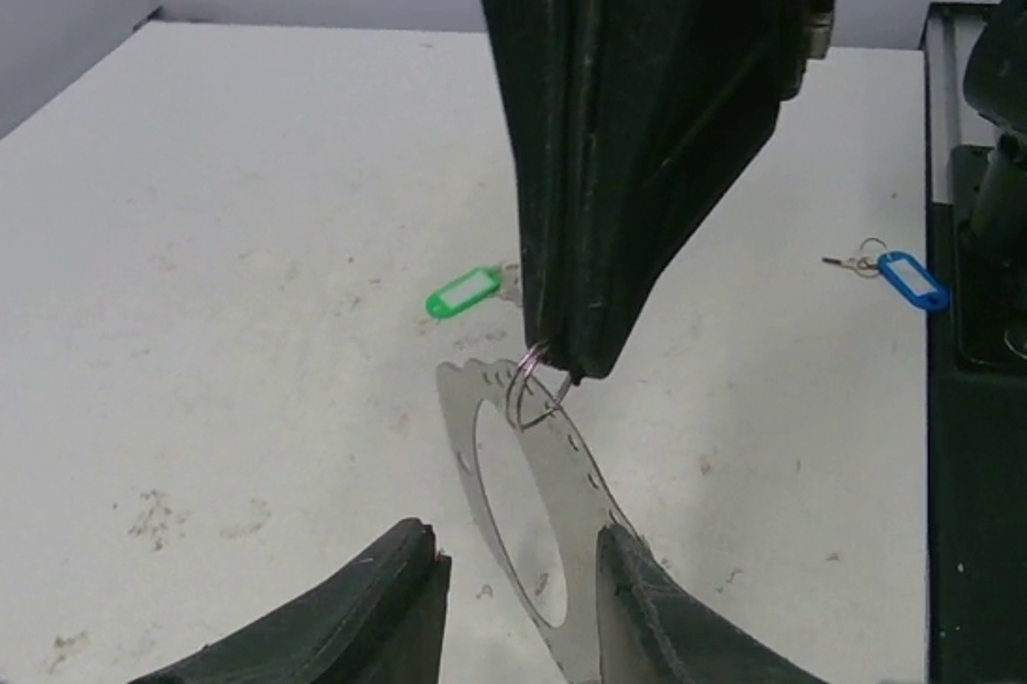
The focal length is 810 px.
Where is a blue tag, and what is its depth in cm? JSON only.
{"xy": [900, 267], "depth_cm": 45.2}
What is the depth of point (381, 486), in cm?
39.1
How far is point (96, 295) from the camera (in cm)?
50.9
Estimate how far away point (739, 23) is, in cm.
16.2
